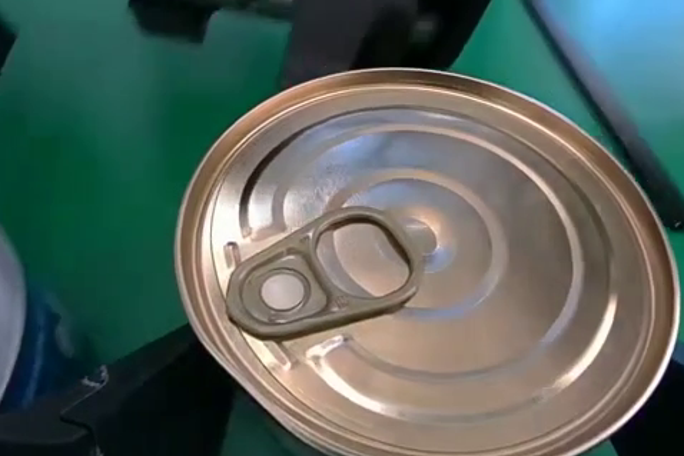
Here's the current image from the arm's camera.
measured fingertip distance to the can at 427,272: 27 mm
